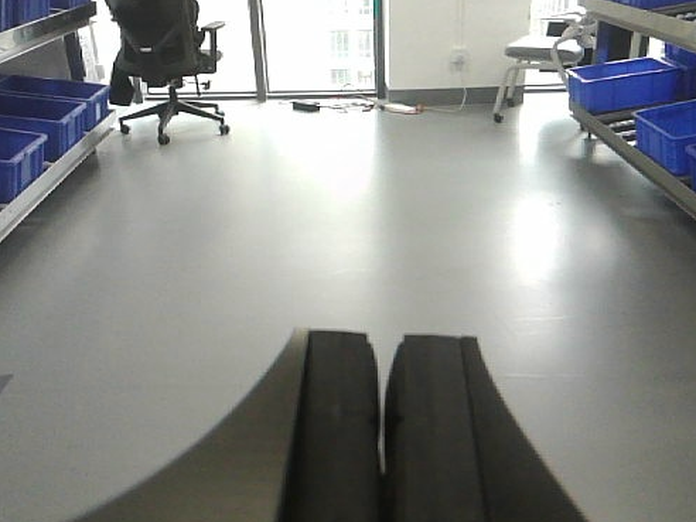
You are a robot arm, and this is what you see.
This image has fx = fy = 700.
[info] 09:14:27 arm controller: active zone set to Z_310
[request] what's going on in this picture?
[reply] a gripper points out over a shiny, mostly empty grey floor, with racks of blue bins on both sides and a couple of chairs near the bright windows at the back.
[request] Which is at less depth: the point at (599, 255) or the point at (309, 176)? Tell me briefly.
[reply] Should be the point at (599, 255).
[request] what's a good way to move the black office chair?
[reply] roll it slowly on its wheels
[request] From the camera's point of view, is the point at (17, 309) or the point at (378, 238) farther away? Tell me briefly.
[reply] That's the point at (378, 238).
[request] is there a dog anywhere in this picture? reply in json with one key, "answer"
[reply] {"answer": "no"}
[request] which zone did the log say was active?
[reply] Z_310
